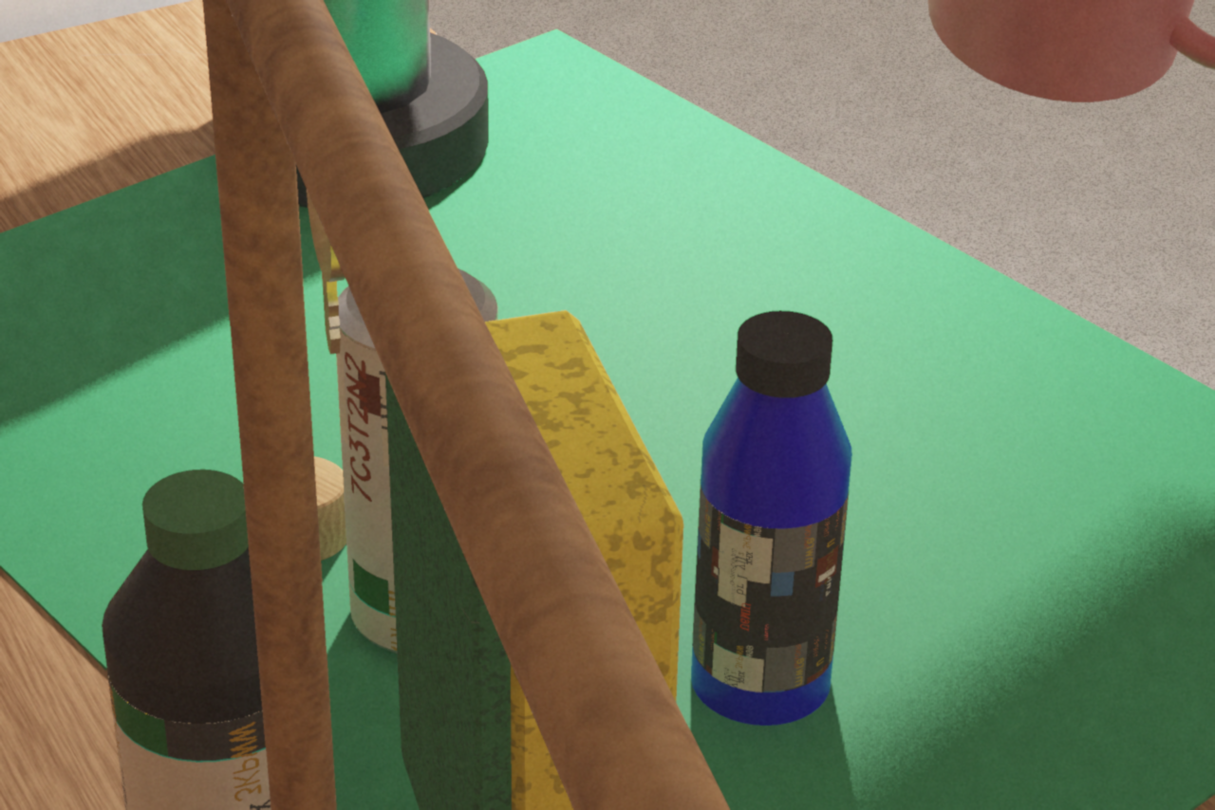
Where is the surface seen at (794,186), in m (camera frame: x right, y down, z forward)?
(0.086, -0.100, 1.123)

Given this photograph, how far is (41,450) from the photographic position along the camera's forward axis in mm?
946

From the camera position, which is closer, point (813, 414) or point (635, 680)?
point (635, 680)

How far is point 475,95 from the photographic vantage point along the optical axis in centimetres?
111.6

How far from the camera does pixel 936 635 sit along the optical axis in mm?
866

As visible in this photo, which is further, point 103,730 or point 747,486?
point 103,730

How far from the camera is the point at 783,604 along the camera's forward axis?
2.609ft

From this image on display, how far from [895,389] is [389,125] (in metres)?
0.264

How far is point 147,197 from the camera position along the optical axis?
1104 mm

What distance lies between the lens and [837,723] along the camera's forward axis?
2.714ft

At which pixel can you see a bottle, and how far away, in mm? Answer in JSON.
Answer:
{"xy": [188, 654], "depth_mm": 690}

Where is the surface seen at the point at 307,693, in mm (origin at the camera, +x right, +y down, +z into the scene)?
(-74, 71, 601)

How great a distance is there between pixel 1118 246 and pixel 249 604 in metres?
1.833

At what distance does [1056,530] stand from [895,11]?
1986mm

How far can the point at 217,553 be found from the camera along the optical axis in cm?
68.5

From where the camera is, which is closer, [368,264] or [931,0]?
[368,264]

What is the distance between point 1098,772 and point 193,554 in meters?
0.316

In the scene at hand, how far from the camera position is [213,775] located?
71.1 cm
